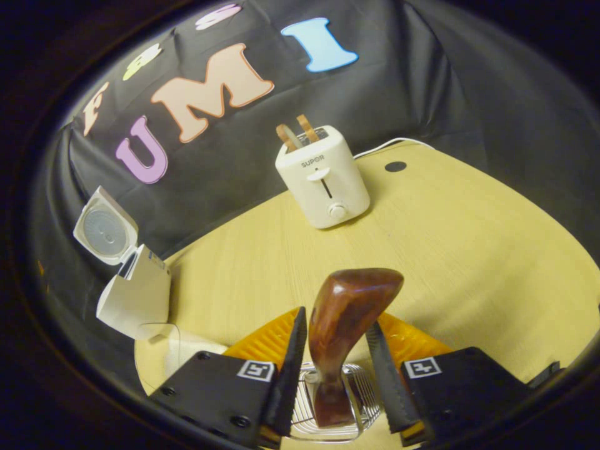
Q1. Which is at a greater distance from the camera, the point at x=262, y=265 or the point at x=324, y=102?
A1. point at x=324, y=102

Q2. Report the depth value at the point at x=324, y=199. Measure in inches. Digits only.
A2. 13.2

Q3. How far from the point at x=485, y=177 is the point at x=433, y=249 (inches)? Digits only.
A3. 9.4

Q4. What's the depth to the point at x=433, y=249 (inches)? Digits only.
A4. 9.2

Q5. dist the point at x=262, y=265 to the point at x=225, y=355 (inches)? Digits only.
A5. 12.8

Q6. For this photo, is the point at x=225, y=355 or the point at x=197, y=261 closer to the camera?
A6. point at x=225, y=355

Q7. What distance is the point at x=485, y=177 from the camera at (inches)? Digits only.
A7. 10.3

